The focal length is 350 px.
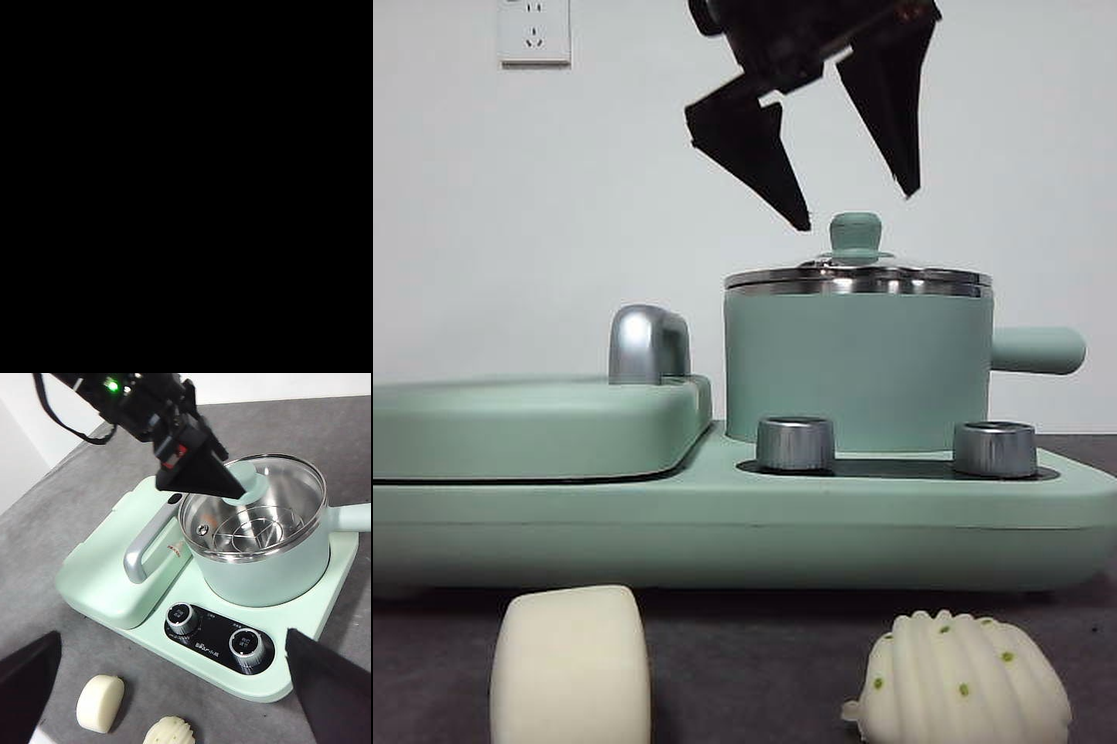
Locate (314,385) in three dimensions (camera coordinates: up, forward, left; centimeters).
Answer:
(35.2, 72.1, -26.3)

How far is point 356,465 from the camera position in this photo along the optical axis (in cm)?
56.2

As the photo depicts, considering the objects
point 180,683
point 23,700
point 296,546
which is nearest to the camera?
point 23,700

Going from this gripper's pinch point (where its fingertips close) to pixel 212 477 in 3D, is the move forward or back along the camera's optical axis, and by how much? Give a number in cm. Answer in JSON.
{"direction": "forward", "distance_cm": 19.7}

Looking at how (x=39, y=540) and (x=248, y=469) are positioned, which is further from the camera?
(x=39, y=540)

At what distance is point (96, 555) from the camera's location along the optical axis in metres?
0.492

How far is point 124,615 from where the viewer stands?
1.363 feet

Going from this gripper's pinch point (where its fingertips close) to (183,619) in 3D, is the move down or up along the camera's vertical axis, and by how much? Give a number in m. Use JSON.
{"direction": "down", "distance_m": 0.039}

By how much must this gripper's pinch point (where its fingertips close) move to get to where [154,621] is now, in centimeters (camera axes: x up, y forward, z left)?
(-4.8, 30.3, 3.5)

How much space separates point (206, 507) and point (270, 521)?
0.245 ft

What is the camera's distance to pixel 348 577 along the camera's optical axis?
440 millimetres

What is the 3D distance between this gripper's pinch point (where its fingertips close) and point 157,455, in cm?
20.7

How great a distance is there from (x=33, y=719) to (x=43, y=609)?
1.736ft

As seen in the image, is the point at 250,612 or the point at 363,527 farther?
the point at 250,612

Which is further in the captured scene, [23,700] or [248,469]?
[248,469]

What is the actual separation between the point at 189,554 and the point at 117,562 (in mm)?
99

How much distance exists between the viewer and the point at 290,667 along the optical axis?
0.118 meters

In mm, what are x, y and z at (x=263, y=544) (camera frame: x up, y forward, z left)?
(15, 376, -83)

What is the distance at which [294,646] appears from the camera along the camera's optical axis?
114mm

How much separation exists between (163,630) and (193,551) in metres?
0.107

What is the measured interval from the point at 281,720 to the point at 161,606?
18.2cm

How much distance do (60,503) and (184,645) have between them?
56.6 cm

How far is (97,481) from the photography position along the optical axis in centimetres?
82.4

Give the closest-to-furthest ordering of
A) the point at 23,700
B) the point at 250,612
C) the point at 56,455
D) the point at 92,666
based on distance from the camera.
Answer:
the point at 23,700, the point at 250,612, the point at 92,666, the point at 56,455

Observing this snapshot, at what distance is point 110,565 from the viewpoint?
468 mm

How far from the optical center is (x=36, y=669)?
0.102 meters

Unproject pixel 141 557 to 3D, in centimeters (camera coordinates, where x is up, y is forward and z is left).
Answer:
(0.0, 42.4, 5.4)
